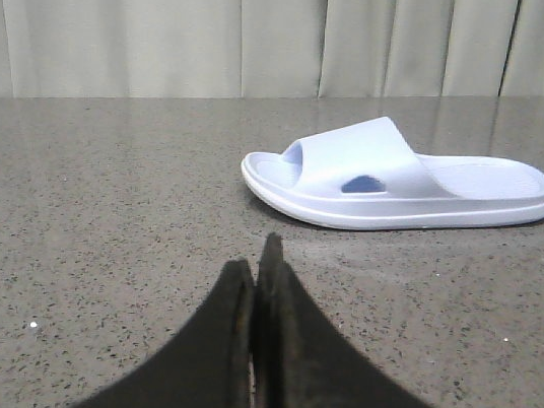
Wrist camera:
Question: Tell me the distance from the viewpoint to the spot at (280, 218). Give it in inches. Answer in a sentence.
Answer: The camera sees the spot at (280, 218) at a depth of 14.5 inches.

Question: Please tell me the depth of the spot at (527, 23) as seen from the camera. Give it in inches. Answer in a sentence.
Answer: The spot at (527, 23) appears at a camera distance of 28.9 inches.

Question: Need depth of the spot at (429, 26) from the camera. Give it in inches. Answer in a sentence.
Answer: The spot at (429, 26) sits 28.4 inches from the camera.

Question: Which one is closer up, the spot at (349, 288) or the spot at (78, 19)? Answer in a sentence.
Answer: Out of the spot at (349, 288) and the spot at (78, 19), closest to the camera is the spot at (349, 288).

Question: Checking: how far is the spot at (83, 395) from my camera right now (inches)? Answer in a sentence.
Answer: The z-distance from the camera to the spot at (83, 395) is 8.3 inches.

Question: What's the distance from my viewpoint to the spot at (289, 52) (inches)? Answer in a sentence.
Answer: The distance from the camera to the spot at (289, 52) is 27.4 inches.

